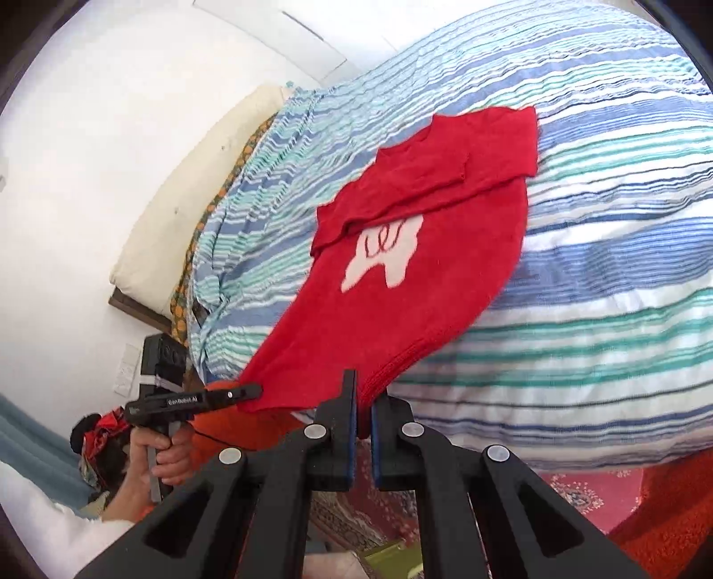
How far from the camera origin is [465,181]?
273 millimetres

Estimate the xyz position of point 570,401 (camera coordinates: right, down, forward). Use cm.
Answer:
(12.8, 5.9, 12.3)

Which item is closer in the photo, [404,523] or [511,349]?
[511,349]

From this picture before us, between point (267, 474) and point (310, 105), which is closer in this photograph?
point (267, 474)

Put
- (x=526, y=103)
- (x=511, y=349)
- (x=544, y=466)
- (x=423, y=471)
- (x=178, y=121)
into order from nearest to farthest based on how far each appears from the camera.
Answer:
(x=423, y=471) → (x=544, y=466) → (x=511, y=349) → (x=526, y=103) → (x=178, y=121)

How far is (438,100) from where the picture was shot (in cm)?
42.8

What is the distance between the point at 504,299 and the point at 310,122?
1.277 meters

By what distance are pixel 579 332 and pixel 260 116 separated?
1.737 metres

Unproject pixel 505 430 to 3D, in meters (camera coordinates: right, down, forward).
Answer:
(0.095, 0.082, 0.148)

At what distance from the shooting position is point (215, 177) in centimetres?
107.2

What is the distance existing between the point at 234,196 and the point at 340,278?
2.797 feet

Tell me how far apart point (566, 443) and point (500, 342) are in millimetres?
88

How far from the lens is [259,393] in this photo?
0.935 feet

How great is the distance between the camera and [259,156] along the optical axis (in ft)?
3.287

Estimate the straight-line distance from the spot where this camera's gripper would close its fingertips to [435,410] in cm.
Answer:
9.4

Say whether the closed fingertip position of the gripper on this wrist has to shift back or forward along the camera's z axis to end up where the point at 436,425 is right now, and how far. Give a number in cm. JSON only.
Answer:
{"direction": "forward", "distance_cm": 5.6}

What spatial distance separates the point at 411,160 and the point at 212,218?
2.865 ft

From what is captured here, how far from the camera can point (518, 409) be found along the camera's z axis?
147 mm

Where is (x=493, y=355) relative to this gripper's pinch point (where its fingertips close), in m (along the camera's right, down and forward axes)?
(0.094, -0.001, 0.048)

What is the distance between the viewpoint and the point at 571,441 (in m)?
0.113

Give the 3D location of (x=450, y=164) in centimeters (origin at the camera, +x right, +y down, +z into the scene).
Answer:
(11.6, -17.9, 30.3)

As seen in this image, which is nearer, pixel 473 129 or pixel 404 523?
pixel 473 129

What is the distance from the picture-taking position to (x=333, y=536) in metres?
0.643

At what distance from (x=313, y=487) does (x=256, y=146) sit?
1443 mm

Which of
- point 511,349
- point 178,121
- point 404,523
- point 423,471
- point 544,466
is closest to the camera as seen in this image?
point 423,471

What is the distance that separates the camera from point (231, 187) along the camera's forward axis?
1.004m

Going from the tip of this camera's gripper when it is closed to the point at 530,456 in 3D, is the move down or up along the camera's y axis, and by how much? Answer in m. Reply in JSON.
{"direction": "down", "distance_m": 0.061}
